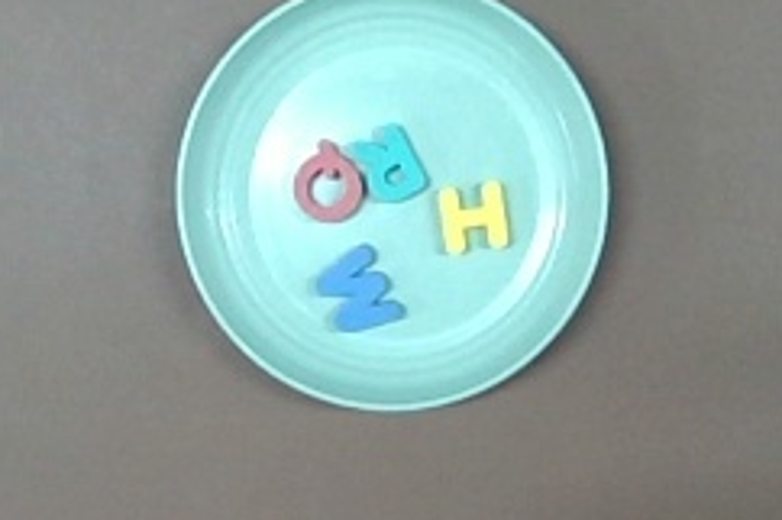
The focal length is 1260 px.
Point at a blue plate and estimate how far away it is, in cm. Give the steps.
Location: (395, 159)
Endpoints: (179, 192), (605, 192)
Size in the image = 605 − 179 = 426 px
True size ≈ 19.8 cm
Depth = focal length × true size ÷ size in the image = 1260 × 19.8 ÷ 426 = 58.6 cm
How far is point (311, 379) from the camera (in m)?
0.598
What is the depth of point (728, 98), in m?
0.592
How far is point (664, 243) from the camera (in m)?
0.602
